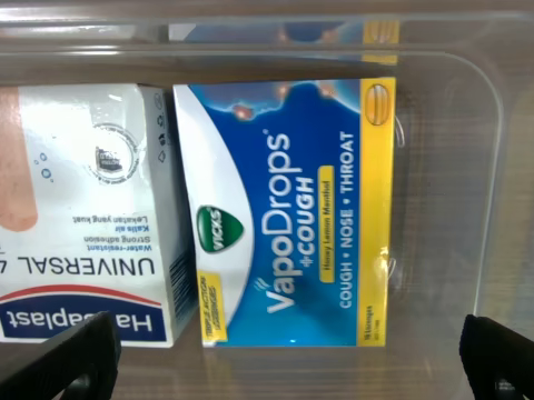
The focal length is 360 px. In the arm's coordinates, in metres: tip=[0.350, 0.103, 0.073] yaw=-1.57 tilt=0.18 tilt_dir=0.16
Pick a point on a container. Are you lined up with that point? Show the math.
Container: pixel (518, 71)
Spot straight below the gripper: (303, 253)
Gap right in the image ≈ 0.091 m
Gap up in the image ≈ 0.072 m
Image right, in the arm's axes = (cos(yaw), sin(yaw)) = (cos(-1.57), sin(-1.57)) = (0.001, -1.000)
Image up, in the arm's axes = (-sin(yaw), cos(yaw)) = (1.000, 0.001)
Move = gap right × image right + gap up × image up = 0.091 × (0.001, -1.000) + 0.072 × (1.000, 0.001) = (0.072, -0.091) m
New position = tip + move = (0.350, 0.103) + (0.072, -0.091) = (0.422, 0.012) m
Distance to move = √(0.072² + (-0.091)²) = 0.116 m
Lined up (within 0.02 m)? 0.116 ≥ 0.02, so no
